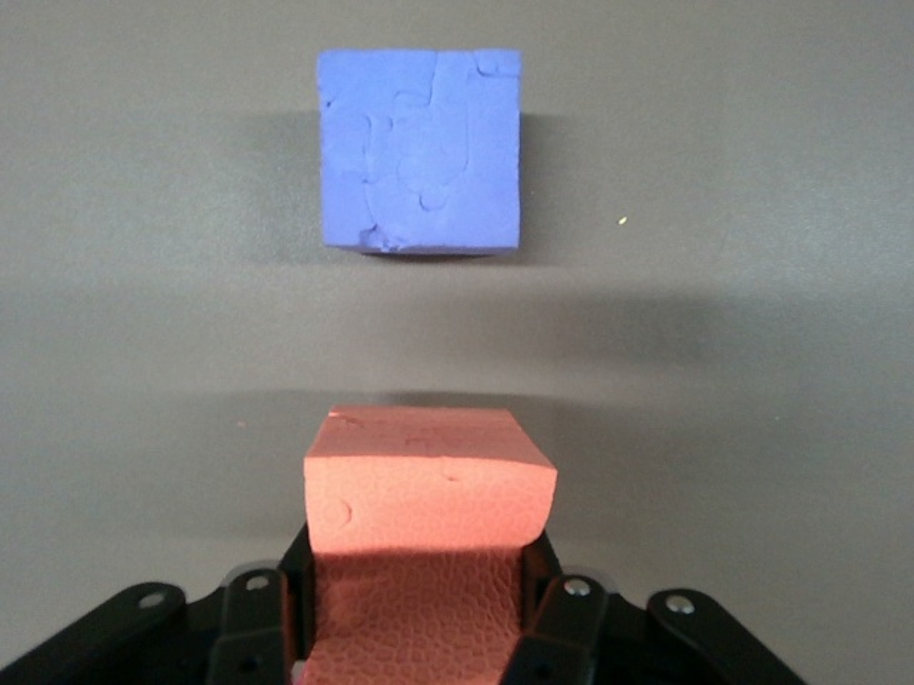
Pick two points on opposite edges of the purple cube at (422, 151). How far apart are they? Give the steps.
Physical size ≈ 6.1 cm
Edges: (320, 151), (519, 151)
Size in pixels = 519 − 320 = 199 px
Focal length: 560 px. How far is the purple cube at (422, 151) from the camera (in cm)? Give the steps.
Depth = focal length × physical size ÷ size in pixels = 560 × 6.1 ÷ 199 = 17.2 cm
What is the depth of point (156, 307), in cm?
23.3
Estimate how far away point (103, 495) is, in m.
0.243
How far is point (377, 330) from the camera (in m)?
0.234
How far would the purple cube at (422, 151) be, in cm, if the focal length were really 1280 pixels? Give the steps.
Depth = focal length × physical size ÷ size in pixels = 1280 × 6.1 ÷ 199 = 39.2 cm
